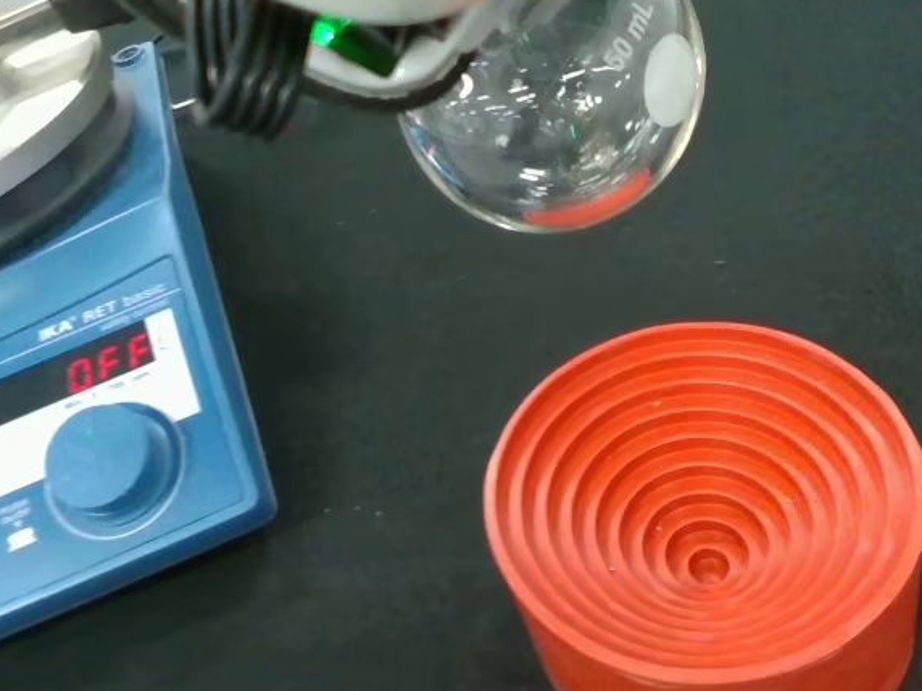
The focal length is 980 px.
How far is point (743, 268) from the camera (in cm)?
34.2
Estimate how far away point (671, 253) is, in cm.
35.7
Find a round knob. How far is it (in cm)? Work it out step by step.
Position in the image: (113, 456)
Opposite edges: (112, 406), (112, 533)
Size in the image = 533 - 406 = 127 px
Actual size ≈ 3.7 cm
Depth = focal length · actual size / size in the image = 980 · 3.7 / 127 = 28.6 cm
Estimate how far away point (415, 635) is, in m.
0.278
